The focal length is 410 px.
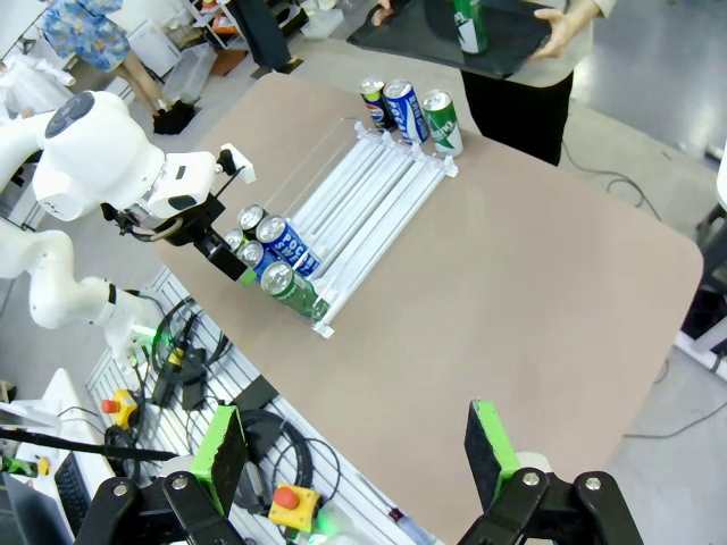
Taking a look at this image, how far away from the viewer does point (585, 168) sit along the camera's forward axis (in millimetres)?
1581

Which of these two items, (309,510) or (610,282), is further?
(309,510)

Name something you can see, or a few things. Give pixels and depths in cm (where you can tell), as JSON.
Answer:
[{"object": "person", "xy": [518, 85]}, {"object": "dark tray", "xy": [398, 34]}, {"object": "red stop button", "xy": [282, 499], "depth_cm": 66.0}, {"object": "green can", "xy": [468, 24], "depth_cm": 54.3}]

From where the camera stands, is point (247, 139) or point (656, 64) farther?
point (656, 64)

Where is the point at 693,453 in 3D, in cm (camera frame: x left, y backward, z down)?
(-116.8, -104.2, 60.6)

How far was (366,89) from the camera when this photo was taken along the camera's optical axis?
2.416 feet

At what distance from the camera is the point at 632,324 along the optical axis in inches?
20.39

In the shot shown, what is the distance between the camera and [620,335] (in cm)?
51.8

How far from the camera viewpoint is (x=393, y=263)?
69.2 centimetres

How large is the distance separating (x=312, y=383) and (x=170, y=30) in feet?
13.399

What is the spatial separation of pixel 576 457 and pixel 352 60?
2580 mm

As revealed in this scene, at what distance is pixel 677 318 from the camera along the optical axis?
492 millimetres

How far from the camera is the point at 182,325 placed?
100.5 cm

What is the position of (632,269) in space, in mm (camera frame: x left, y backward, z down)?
(-412, -546, -21)

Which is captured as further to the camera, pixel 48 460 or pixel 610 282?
pixel 48 460

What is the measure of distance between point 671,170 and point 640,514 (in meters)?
1.417

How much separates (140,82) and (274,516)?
10.021 feet

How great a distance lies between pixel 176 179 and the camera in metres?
0.427
